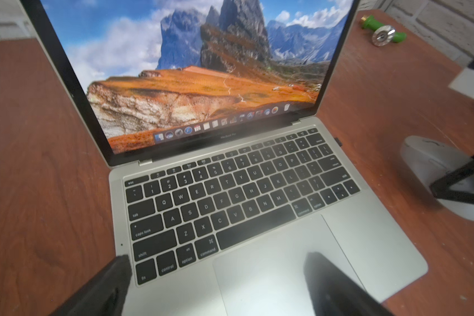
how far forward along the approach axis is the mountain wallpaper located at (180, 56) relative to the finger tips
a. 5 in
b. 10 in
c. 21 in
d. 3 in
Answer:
a. 5 in
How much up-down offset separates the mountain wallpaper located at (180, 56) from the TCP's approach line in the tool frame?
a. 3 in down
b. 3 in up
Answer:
b. 3 in up
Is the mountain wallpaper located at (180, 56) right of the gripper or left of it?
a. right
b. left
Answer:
b. left
